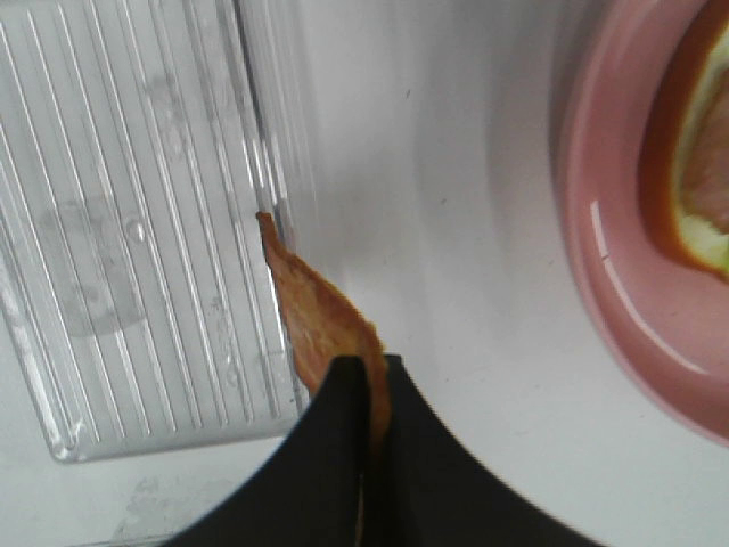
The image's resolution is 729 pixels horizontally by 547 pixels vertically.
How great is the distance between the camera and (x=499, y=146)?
0.204m

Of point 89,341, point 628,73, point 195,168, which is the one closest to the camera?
point 628,73

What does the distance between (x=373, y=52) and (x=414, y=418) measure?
0.141 m

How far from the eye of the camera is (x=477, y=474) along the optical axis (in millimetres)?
75

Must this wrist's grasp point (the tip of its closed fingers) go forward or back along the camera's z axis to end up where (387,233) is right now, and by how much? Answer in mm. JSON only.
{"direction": "forward", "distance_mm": 94}

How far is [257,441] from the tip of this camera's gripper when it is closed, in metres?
0.137

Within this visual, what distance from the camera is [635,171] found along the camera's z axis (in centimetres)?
19.8

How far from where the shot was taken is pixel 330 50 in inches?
7.64

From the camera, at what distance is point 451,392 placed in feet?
0.768

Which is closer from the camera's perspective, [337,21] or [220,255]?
[337,21]

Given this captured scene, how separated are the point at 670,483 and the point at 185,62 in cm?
26.1

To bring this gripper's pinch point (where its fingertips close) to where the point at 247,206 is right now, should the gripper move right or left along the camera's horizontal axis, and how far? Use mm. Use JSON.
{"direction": "left", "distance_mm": 43}

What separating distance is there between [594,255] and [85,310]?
0.195 m

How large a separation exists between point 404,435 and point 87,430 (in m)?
0.202

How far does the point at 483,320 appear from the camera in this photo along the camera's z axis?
22.5cm

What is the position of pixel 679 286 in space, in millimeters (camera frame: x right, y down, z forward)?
(119, 14, 212)

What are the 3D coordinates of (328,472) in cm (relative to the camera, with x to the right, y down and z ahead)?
(-0.4, 3.0, 7.5)

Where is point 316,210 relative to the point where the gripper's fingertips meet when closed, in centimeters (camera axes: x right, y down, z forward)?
(-1.7, -4.6, 9.1)

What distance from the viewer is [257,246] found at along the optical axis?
0.216m

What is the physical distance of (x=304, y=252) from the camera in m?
0.216

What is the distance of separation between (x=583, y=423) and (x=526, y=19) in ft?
0.530

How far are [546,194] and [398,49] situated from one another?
0.075 meters

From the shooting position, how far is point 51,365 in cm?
23.1

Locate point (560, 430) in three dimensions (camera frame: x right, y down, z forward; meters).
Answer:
(0.084, 0.076, 0.238)

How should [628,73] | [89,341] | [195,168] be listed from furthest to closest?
1. [89,341]
2. [195,168]
3. [628,73]

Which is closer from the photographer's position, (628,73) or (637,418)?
(628,73)
